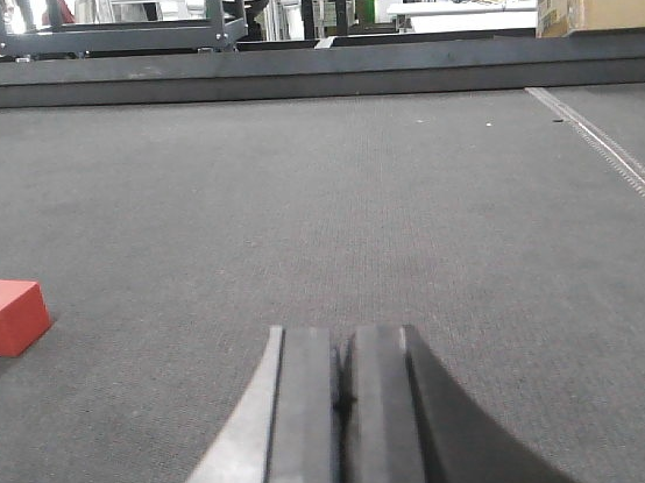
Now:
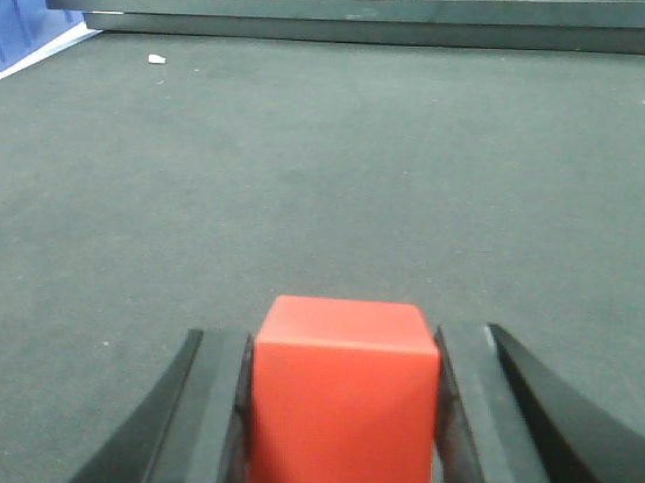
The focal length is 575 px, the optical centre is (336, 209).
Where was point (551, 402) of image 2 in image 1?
on the gripper
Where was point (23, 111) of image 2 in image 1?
out of view
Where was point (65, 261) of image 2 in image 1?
out of view
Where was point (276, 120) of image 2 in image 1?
[44, 166]
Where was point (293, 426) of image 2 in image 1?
out of view
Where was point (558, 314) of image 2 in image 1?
[360, 277]
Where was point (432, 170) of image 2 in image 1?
[224, 186]
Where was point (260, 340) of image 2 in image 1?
out of view
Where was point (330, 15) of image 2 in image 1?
[110, 76]
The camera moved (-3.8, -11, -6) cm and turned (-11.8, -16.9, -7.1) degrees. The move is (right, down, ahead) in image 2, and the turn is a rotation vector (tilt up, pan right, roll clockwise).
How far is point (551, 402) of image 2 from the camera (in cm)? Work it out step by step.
Match in image 1: it moves with the camera, so can't triangulate
Depth by eye: about 8.5 cm
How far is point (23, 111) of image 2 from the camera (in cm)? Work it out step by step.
Match in image 1: out of view, so can't triangulate
Depth by eye: about 93.3 cm
